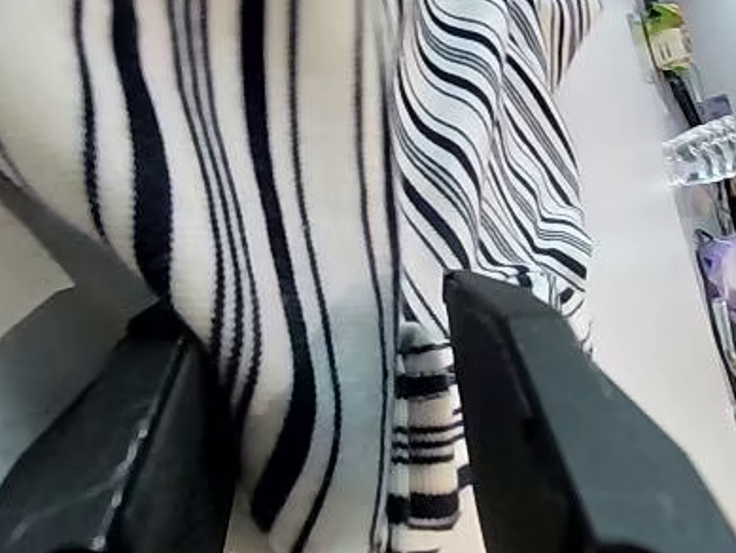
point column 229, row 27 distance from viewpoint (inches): 2.8
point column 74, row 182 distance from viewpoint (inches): 2.7
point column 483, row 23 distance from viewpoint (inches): 7.1
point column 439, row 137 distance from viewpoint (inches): 5.9
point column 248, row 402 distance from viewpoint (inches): 3.0
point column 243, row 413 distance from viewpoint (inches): 3.0
